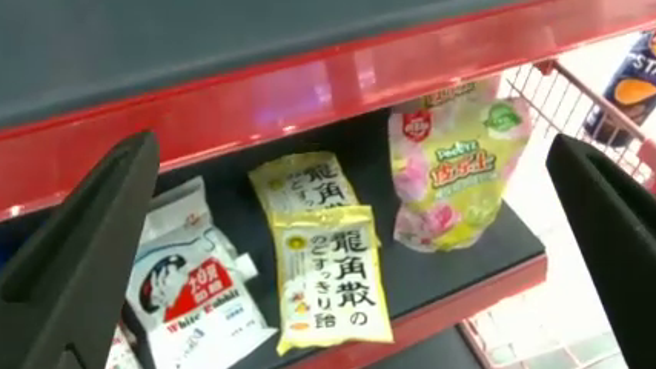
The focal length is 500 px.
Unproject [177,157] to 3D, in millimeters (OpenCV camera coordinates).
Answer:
(-77, -14, 255)

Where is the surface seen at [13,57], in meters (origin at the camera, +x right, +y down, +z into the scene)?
(-0.166, -0.067, 0.260)

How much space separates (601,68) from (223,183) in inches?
21.61

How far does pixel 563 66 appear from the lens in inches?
23.34

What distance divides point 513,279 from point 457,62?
45.2 cm

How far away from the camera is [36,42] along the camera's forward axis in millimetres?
269

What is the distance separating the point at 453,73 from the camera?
298 millimetres

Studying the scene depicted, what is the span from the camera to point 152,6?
29.3cm

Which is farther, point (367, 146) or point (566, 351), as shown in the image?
point (566, 351)

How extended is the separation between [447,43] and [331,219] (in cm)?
40.5

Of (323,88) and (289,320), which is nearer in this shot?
(323,88)

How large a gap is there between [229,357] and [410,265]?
250 millimetres

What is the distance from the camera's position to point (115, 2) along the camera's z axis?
29.8 cm

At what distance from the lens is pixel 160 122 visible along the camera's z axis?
0.807 ft

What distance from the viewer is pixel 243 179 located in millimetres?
729

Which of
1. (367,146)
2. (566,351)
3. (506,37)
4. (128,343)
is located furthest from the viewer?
(566,351)

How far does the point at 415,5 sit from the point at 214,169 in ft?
1.543

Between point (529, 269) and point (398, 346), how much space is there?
0.672 ft

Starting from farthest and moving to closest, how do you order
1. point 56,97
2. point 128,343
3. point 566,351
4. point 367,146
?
point 566,351
point 367,146
point 128,343
point 56,97

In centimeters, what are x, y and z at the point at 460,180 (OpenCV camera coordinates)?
(15.6, -0.4, 60.0)

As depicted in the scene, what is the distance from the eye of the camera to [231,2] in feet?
0.968

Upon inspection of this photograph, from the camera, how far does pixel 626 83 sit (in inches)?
24.16

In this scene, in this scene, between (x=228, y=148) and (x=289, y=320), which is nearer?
(x=228, y=148)
